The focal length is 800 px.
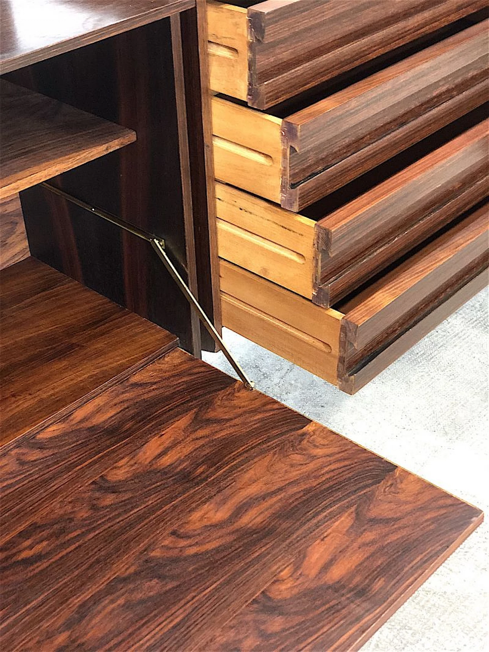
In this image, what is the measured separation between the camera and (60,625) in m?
0.73

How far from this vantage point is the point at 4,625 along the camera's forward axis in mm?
734

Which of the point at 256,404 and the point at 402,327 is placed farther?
the point at 402,327

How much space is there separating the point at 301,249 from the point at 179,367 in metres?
0.22

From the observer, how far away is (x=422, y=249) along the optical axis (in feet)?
4.07

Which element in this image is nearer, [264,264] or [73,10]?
[73,10]

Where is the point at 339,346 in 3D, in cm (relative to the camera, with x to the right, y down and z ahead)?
(13, 3, 108)

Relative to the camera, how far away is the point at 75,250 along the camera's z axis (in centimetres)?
124

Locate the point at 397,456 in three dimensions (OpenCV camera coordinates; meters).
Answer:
(0.23, 0.20, 1.21)

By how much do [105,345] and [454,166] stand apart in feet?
1.89

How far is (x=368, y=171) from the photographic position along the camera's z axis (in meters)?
1.33

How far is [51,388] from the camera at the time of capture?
3.30ft

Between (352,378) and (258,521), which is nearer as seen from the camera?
(258,521)

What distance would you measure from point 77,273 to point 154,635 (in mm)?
689

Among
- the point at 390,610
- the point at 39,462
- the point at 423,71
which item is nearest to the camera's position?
the point at 390,610

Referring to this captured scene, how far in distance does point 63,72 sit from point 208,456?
539 mm

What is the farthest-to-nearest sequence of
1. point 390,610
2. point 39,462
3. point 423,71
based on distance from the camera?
point 423,71, point 39,462, point 390,610

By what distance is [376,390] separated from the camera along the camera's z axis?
132 cm

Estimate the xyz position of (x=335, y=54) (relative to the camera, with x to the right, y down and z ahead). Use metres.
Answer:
(0.11, -0.34, 1.01)

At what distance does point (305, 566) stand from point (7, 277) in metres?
0.70

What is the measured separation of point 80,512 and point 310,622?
0.27m

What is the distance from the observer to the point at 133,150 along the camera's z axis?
1054mm

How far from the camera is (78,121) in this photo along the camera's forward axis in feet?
3.40
